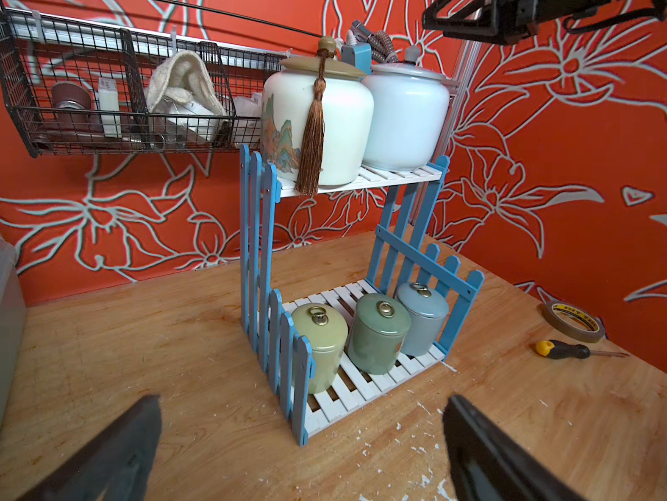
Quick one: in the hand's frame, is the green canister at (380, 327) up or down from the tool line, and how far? Down: 18.4 centimetres
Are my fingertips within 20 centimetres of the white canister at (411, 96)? No
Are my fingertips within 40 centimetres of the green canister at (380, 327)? Yes
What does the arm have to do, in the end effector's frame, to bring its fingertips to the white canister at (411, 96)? Right: 13.2 centimetres, up: 8.4 centimetres, forward: 31.1 centimetres
